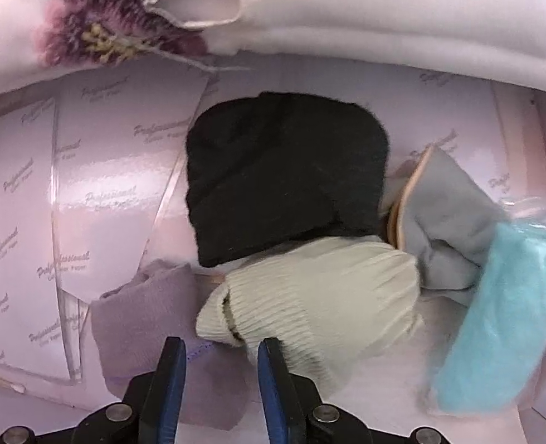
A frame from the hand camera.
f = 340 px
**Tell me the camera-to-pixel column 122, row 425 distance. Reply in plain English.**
The camera is 6.6 cm from pixel column 122, row 425.

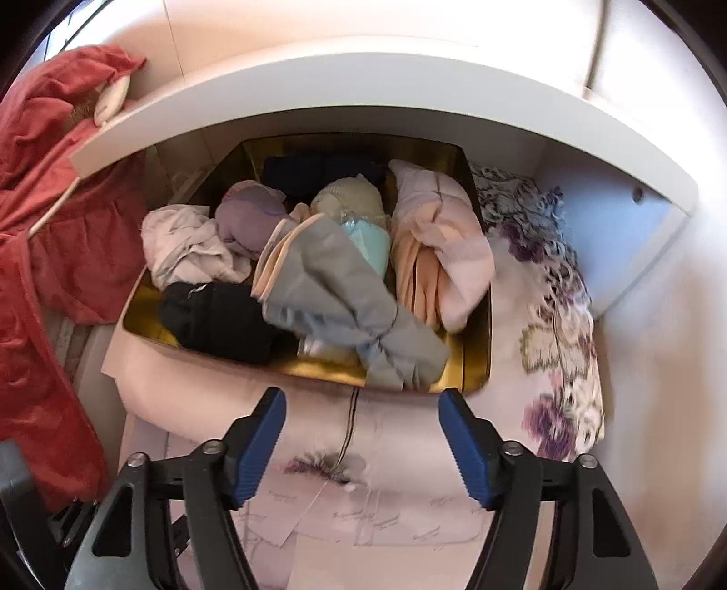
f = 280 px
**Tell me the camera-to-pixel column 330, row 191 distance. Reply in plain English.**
The camera is 22.4 cm from pixel column 330, row 191.

